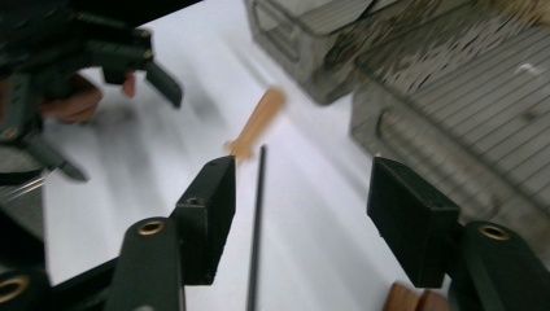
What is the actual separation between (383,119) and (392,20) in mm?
99

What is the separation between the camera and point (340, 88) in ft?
0.858

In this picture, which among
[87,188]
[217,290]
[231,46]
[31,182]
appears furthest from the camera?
[31,182]

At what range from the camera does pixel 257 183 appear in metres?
0.234

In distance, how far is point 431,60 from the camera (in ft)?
0.788

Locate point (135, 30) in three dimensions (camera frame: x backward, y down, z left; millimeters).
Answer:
(-234, -105, 116)

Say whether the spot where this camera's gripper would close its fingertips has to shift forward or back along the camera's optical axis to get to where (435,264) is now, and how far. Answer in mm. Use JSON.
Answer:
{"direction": "back", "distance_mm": 39}

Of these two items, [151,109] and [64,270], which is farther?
[151,109]

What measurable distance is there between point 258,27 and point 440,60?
18.3 cm

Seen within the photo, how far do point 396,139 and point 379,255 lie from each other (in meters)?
0.079

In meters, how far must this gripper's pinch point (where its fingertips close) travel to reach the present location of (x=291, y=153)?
0.134

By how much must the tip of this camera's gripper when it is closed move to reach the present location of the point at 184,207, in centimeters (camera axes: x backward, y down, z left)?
(4.4, 0.4, 3.1)

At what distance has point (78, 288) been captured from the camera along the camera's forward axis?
0.058 meters

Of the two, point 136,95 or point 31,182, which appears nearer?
point 136,95

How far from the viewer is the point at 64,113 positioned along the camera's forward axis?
24.6 centimetres

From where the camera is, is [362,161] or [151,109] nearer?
[362,161]

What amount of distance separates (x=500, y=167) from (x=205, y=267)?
23.3cm

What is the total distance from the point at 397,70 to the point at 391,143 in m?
0.070

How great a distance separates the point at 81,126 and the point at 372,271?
323mm

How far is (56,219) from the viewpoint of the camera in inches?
9.66

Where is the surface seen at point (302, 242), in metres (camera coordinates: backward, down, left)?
(-0.202, 0.062, -0.021)

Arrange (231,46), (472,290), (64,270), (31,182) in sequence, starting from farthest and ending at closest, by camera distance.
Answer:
(31,182) > (231,46) > (64,270) > (472,290)

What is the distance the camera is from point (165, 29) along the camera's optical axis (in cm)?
39.4

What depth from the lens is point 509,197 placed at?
0.426 feet

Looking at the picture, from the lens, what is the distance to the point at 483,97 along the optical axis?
0.248 metres

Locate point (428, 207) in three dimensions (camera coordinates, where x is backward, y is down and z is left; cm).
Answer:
(-7.0, 1.3, -3.8)

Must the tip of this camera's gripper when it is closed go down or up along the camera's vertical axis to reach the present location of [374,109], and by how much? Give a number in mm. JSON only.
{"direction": "up", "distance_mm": 40}
